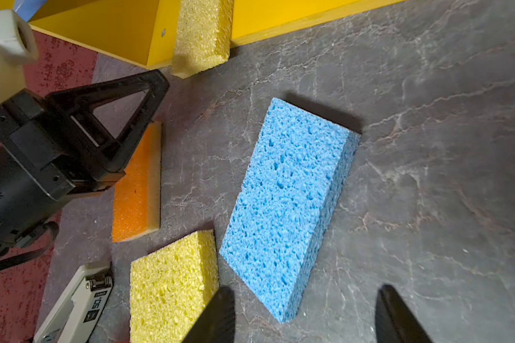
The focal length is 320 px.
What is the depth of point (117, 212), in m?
0.360
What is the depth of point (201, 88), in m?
0.335
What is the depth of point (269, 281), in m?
0.210
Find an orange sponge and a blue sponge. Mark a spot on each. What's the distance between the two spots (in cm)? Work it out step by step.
Orange sponge: pixel (136, 206), depth ≈ 33.4 cm
Blue sponge: pixel (301, 161), depth ≈ 21.3 cm
Offset in the image plane ≈ 18.1 cm
Depth offset = 33.4 − 21.3 = 12.1 cm
Straight-line distance = √(offset in the image plane² + depth offset²) = √(18.1² + 12.1²) = 21.8 cm
